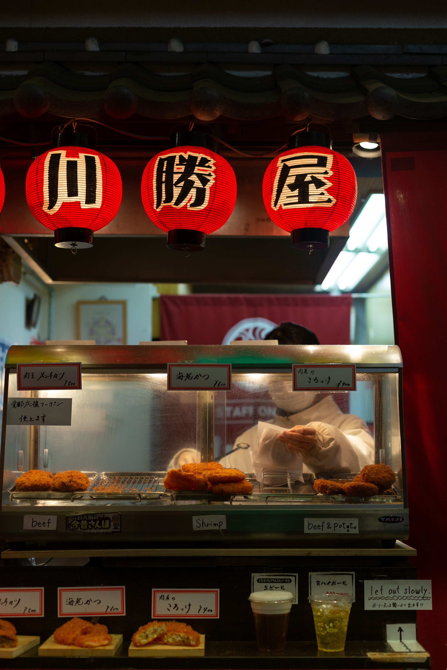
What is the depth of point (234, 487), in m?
2.314
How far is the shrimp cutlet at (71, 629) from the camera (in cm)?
214.3
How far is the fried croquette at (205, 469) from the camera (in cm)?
238.3
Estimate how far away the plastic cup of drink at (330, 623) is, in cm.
208.6
